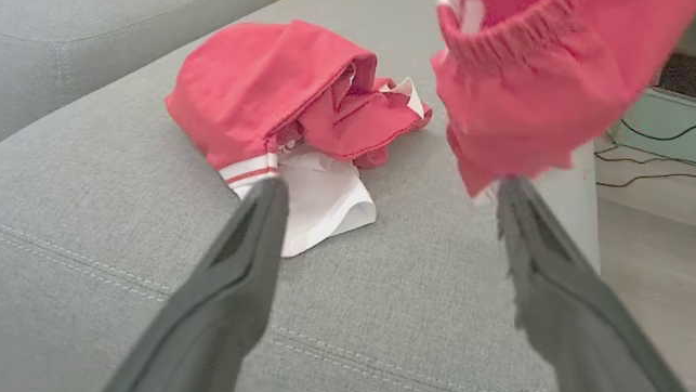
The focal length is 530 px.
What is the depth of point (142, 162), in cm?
43.6
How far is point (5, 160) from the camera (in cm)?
43.4
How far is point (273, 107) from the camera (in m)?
0.381
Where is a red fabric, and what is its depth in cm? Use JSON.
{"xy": [277, 83], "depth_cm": 39.0}
